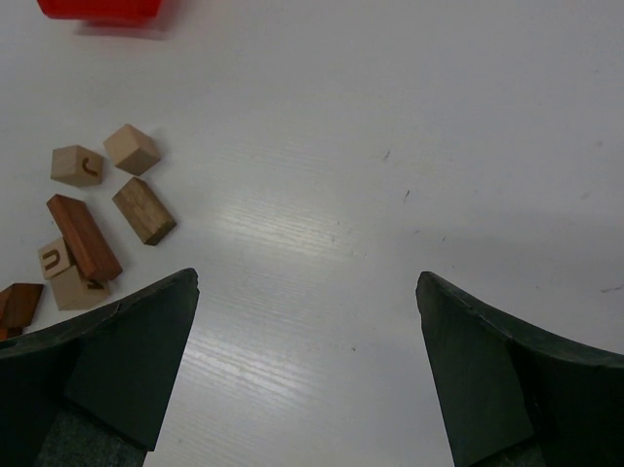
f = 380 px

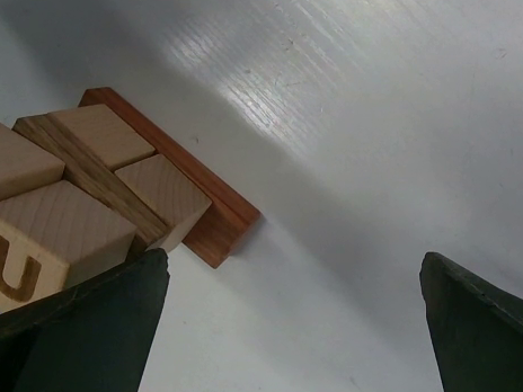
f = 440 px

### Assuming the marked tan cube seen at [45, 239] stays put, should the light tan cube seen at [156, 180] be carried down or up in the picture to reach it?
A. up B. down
B

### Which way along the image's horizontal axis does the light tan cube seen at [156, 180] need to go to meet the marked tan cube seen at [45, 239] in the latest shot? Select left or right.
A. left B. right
A

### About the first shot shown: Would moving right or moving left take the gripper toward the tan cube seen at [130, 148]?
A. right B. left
B

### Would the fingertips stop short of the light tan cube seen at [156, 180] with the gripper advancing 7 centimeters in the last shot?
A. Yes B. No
B

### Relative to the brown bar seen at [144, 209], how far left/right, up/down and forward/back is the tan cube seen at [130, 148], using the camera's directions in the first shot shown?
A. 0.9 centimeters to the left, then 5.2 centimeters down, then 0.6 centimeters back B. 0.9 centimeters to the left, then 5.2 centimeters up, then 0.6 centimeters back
B

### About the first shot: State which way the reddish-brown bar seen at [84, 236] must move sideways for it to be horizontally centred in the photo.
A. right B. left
A

